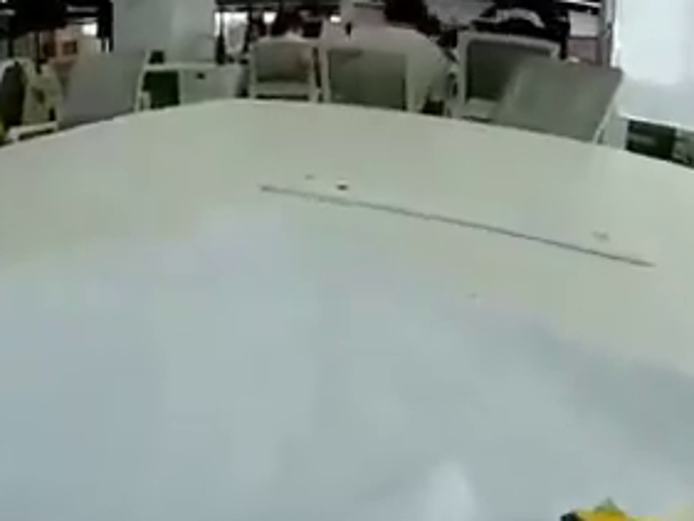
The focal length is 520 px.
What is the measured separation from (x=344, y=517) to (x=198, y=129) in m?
0.628

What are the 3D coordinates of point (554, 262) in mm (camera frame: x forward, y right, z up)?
(296, 126, 0)

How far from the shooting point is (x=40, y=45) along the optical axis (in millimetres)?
4554

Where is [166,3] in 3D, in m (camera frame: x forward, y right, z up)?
(5.489, -2.080, 3.167)

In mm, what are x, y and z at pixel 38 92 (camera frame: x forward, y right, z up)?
(2174, -1513, 874)

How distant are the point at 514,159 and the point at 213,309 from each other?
481mm

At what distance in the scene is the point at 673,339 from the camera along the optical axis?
0.716ft

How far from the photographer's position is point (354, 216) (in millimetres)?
346

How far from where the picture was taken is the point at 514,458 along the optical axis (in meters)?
0.146

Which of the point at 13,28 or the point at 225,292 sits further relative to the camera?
the point at 13,28

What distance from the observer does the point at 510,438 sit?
0.505 ft

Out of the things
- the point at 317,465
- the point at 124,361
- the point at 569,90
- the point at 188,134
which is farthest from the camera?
the point at 569,90

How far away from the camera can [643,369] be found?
0.193 m

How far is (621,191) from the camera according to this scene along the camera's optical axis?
1.648ft

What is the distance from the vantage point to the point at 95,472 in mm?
124

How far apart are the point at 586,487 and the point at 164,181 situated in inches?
14.99

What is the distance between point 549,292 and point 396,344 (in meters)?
0.104

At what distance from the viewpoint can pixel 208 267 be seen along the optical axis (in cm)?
25.6

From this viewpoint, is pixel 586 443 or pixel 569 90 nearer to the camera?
pixel 586 443

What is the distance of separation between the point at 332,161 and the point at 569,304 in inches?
12.13

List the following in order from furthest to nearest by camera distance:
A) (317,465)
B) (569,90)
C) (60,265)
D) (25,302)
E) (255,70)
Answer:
1. (255,70)
2. (569,90)
3. (60,265)
4. (25,302)
5. (317,465)

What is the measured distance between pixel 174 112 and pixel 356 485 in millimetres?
832

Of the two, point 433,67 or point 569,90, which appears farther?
point 433,67
